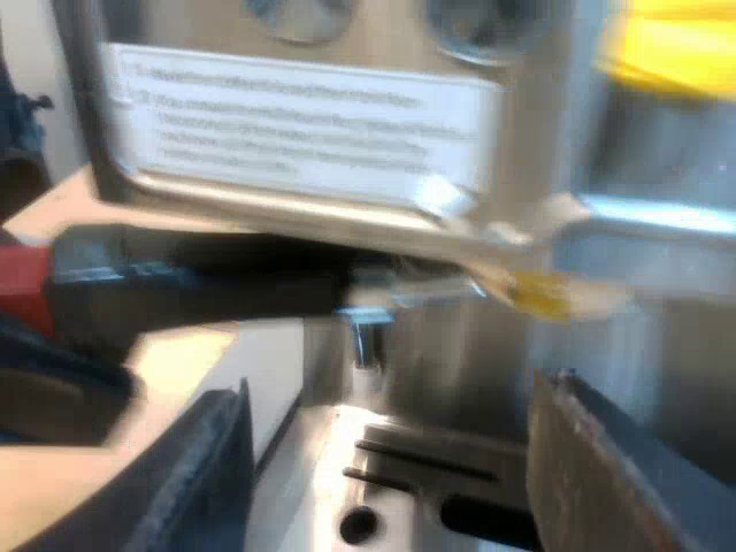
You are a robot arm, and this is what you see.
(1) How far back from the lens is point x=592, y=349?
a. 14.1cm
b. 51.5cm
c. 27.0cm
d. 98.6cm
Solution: c.
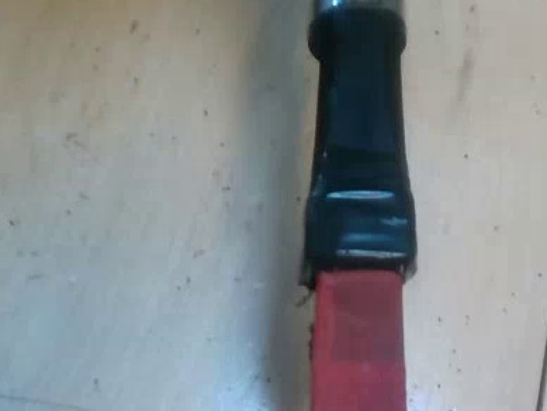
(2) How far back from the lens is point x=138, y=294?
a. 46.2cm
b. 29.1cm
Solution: b.
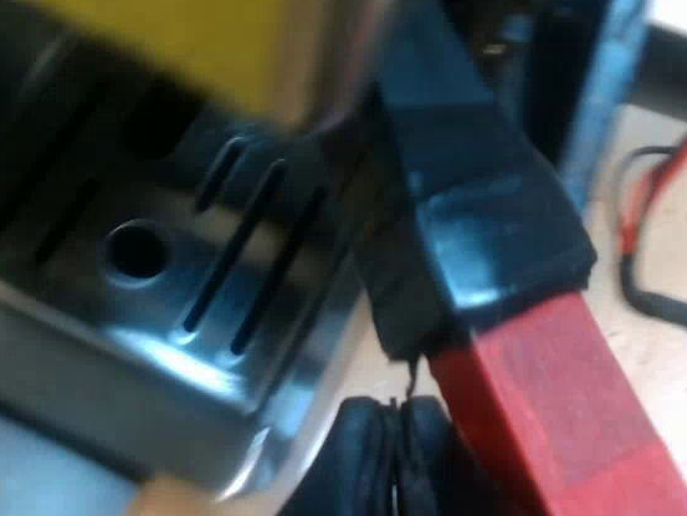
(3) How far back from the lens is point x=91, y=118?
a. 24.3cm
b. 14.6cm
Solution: a.
